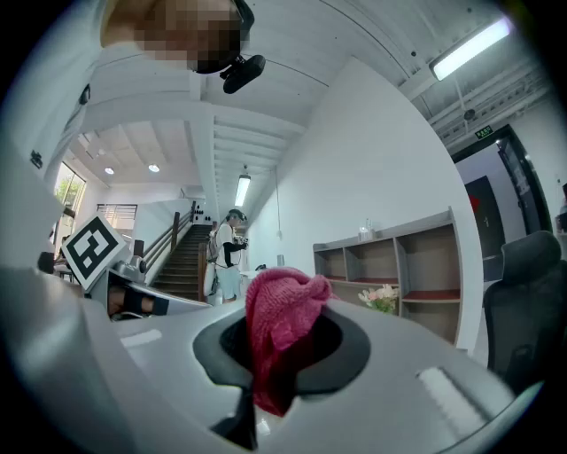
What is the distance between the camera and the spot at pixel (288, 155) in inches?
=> 78.1 inches
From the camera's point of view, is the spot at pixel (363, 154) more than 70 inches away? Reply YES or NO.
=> NO
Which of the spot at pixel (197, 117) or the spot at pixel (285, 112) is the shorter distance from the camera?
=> the spot at pixel (197, 117)
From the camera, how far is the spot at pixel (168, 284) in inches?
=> 92.7 inches
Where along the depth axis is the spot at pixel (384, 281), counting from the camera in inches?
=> 22.2 inches
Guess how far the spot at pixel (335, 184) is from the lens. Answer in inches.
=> 41.2 inches
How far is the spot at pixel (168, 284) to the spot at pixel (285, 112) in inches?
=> 154.2 inches
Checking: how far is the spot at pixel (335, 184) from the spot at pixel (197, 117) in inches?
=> 65.9 inches
